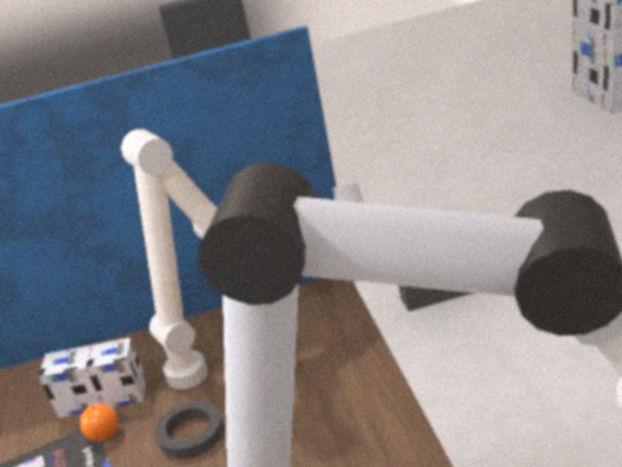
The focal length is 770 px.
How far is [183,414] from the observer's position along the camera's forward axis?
1276 millimetres

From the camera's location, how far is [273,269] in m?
0.637

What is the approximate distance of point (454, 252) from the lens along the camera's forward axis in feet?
2.103

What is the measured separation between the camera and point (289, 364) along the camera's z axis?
0.737 metres

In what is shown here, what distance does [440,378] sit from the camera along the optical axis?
2249 millimetres

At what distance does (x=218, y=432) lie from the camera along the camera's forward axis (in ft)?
4.016

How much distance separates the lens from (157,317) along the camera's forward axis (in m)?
1.317

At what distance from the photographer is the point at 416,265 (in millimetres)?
645

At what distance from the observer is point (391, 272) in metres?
0.651

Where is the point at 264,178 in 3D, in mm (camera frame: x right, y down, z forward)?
(-41, -47, 669)
